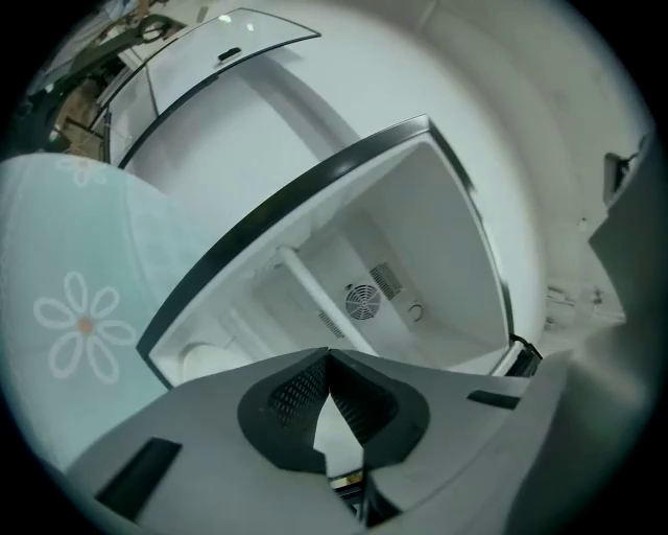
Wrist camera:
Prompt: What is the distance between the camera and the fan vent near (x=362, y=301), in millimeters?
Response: 333 mm.

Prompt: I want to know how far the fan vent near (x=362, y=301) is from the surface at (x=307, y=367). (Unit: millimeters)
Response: 268 mm.

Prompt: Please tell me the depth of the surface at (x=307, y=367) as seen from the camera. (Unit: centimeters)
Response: 7.6 cm.

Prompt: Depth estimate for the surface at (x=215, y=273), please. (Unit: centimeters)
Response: 11.4 cm.

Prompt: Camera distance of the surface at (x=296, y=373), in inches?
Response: 2.7 in.

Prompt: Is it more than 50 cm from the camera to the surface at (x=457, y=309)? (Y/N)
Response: N.

